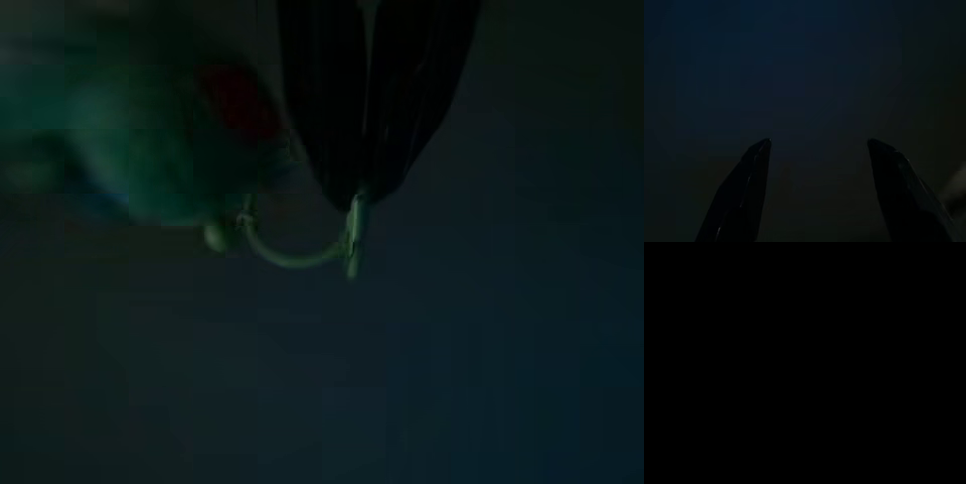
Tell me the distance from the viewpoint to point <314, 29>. 2.6 inches
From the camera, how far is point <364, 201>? 3.8 inches
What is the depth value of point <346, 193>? 3.6 inches
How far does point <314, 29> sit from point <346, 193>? 1.4 inches
